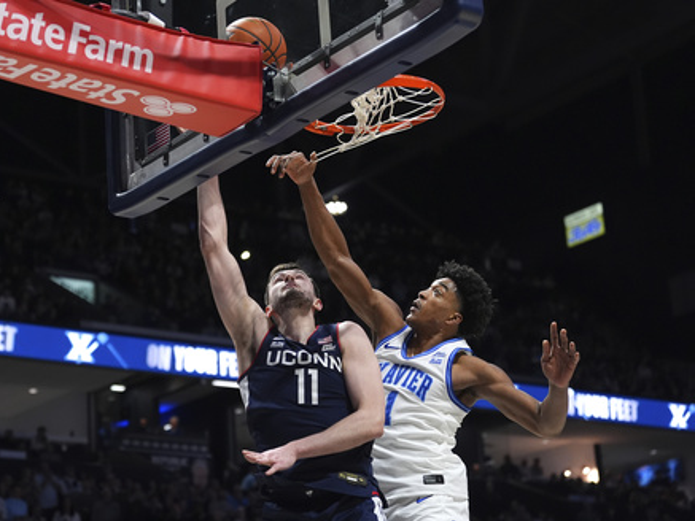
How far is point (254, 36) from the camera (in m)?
4.535
